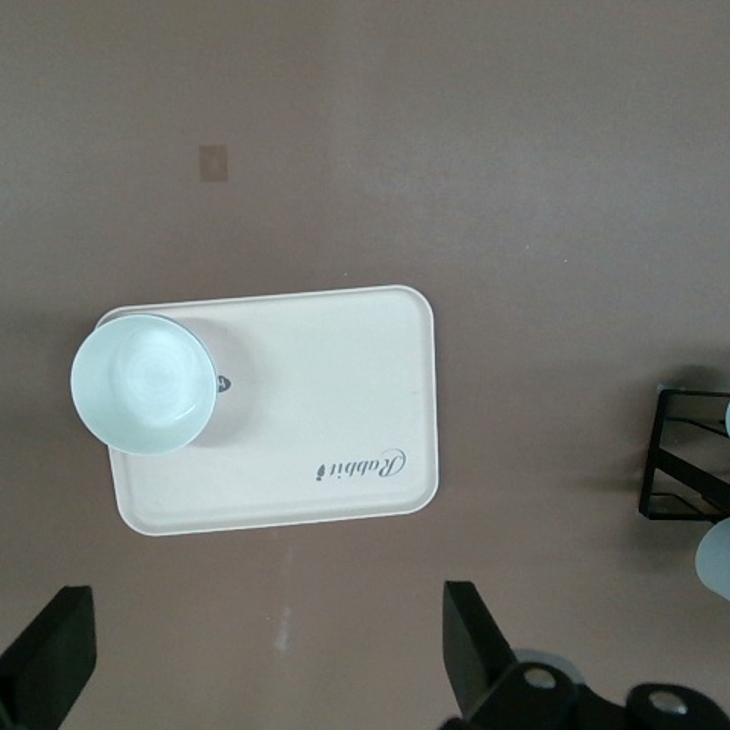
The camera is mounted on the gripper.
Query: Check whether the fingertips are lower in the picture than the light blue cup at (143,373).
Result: yes
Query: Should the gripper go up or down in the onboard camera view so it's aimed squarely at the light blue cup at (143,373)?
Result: up
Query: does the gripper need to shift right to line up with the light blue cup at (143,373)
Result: no
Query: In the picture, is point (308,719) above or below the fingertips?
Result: below
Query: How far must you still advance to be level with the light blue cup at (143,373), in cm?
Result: roughly 36 centimetres
